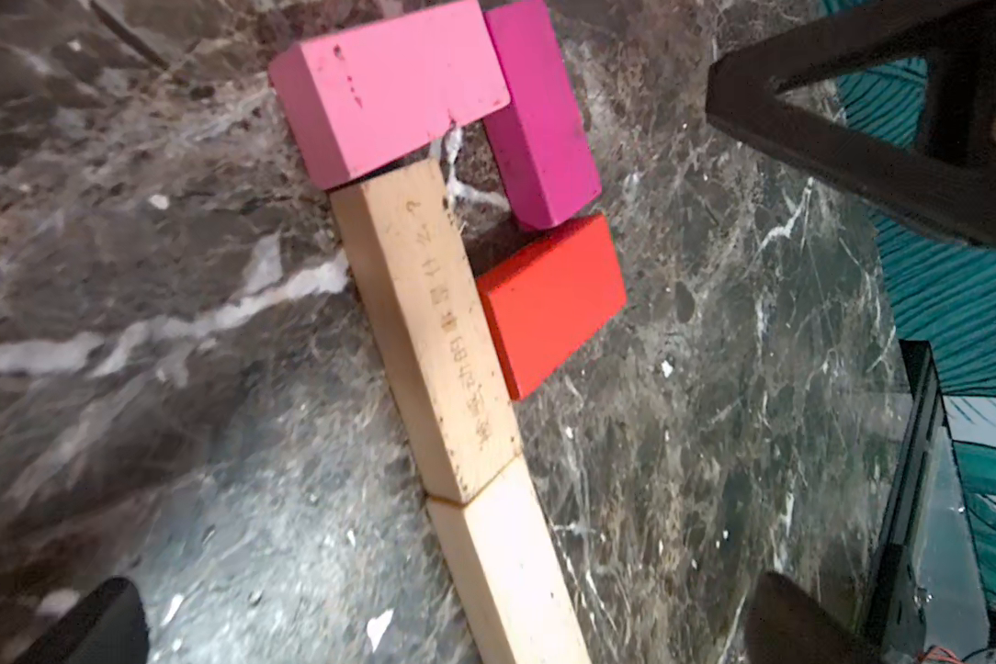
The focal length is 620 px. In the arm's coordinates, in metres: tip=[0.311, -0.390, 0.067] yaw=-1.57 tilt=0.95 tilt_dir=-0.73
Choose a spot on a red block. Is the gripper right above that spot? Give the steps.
Red block: at (551, 303)
Going straight down, the gripper lands at: (281, 546)
Error right in the image ~ 0.071 m
Error up in the image ~ 0.051 m
Image right, in the arm's axes = (cos(yaw), sin(yaw)) = (cos(-1.57), sin(-1.57)) = (0.001, -1.000)
Image up, in the arm's axes = (-sin(yaw), cos(yaw)) = (1.000, 0.001)
Move = error right * image right + error up * image up = 0.071 * (0.001, -1.000) + 0.051 * (1.000, 0.001) = (0.051, -0.071) m
Target = tip + move = (0.311, -0.390) + (0.051, -0.071) = (0.362, -0.461) m
Distance to move = sqrt(0.051**2 + (-0.071)**2) = 0.087 m
Lined up (within 0.02 m)? 0.087 >= 0.02, so no
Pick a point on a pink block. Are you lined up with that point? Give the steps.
Pink block: at (389, 90)
Going straight down, the gripper lands at: (281, 546)
Error right in the image ~ 0.012 m
Error up in the image ~ 0.093 m
Image right, in the arm's axes = (cos(yaw), sin(yaw)) = (cos(-1.57), sin(-1.57)) = (0.001, -1.000)
Image up, in the arm's axes = (-sin(yaw), cos(yaw)) = (1.000, 0.001)
Move = error right * image right + error up * image up = 0.012 * (0.001, -1.000) + 0.093 * (1.000, 0.001) = (0.093, -0.012) m
Target = tip + move = (0.311, -0.390) + (0.093, -0.012) = (0.404, -0.402) m
Distance to move = sqrt(0.093**2 + (-0.012)**2) = 0.094 m
Lined up (within 0.02 m)? 0.094 >= 0.02, so no
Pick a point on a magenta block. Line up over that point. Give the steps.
Magenta block: at (536, 112)
Going straight down, the gripper lands at: (281, 546)
Error right in the image ~ 0.065 m
Error up in the image ~ 0.103 m
Image right, in the arm's axes = (cos(yaw), sin(yaw)) = (cos(-1.57), sin(-1.57)) = (0.001, -1.000)
Image up, in the arm's axes = (-sin(yaw), cos(yaw)) = (1.000, 0.001)
Move = error right * image right + error up * image up = 0.065 * (0.001, -1.000) + 0.103 * (1.000, 0.001) = (0.103, -0.065) m
Target = tip + move = (0.311, -0.390) + (0.103, -0.065) = (0.414, -0.455) m
Distance to move = sqrt(0.103**2 + (-0.065)**2) = 0.122 m
Lined up before the move (within 0.02 m)? 0.122 >= 0.02, so no
